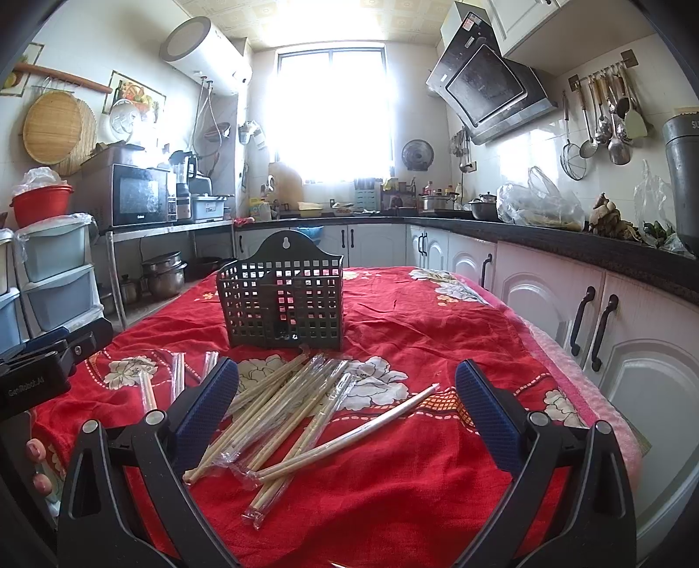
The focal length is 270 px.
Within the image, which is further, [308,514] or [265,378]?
[265,378]

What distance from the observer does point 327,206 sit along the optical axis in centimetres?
229.0

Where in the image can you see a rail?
[601,71]

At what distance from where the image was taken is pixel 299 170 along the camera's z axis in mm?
2333

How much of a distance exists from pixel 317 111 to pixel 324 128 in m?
0.215

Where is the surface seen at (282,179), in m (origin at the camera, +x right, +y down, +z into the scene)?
(-0.592, -0.987, 2.264)

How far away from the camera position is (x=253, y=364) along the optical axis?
316mm

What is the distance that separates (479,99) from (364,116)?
1.321 meters

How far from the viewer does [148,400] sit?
8.70 inches

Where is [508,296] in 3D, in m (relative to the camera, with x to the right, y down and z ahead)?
(0.413, 0.022, 0.601)

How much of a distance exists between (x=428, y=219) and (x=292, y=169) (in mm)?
1576

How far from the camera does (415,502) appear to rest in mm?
132

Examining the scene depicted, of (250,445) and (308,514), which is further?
(250,445)

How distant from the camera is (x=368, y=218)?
1825mm

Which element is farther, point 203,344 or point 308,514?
point 203,344

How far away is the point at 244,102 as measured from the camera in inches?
76.49

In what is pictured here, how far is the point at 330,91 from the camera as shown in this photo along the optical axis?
2157mm

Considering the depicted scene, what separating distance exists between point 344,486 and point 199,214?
1.710 meters
